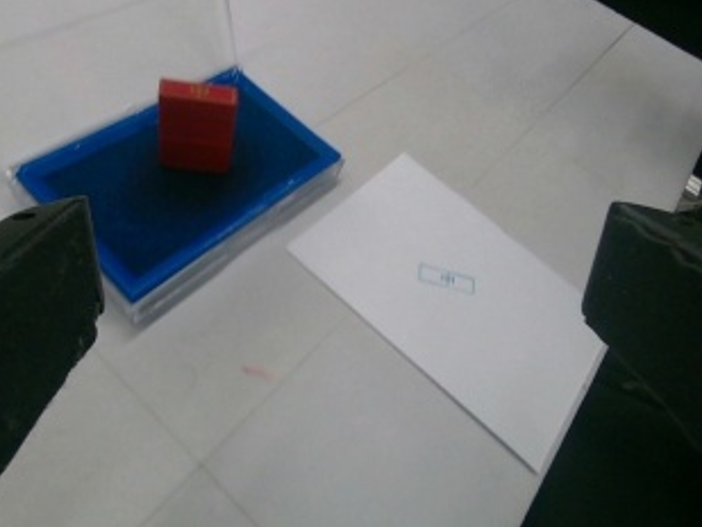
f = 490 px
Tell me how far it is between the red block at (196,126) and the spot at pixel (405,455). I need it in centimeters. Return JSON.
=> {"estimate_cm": 16.4}
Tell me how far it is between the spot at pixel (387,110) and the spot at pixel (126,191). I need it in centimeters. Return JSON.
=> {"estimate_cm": 17.6}
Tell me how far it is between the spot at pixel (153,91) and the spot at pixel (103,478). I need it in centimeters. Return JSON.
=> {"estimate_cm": 20.0}
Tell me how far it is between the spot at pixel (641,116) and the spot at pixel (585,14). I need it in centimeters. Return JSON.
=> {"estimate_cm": 14.1}
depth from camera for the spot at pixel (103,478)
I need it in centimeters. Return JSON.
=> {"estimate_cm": 16.5}
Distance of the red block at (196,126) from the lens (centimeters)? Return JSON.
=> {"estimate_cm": 20.9}
